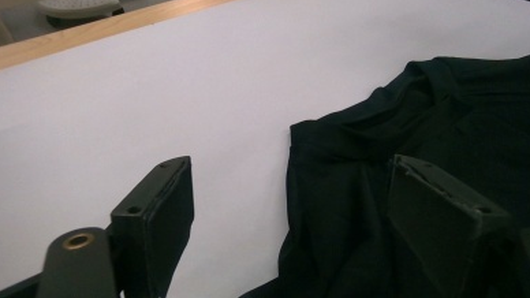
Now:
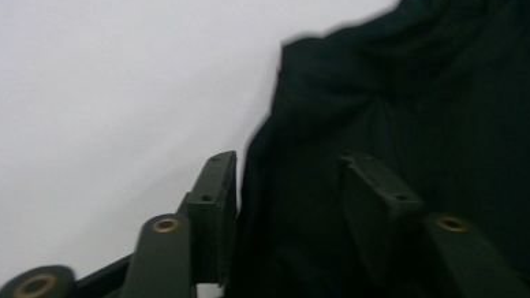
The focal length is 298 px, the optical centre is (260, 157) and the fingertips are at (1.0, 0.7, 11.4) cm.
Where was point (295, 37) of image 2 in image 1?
[298, 121]
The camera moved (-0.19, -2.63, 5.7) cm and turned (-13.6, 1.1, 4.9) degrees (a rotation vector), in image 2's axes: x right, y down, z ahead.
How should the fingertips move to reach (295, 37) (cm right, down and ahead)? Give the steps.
In image 1: (298, 121)
Lens distortion: small
Corrected for the turn = (298, 121) rotated by (13.6, -1.1, -4.9) degrees = (288, 43)
Disparity in x = 288 - 295 = -7 px, too small to triangulate
Depth by eye: about 16.5 cm
Right of the camera = (x - centre x) * depth / focal length = (295 - 260) * 16.5 / 298 = 1.9 cm
Down from the camera = (y - centre y) * depth / focal length = (37 - 157) * 16.5 / 298 = -6.6 cm
Offset = (right, down, depth) - fingertips = (1.9, -6.6, 16.5) - (1.0, 0.7, 11.4) = (0.9, -7.3, 5.1) cm
Between the fingers? no
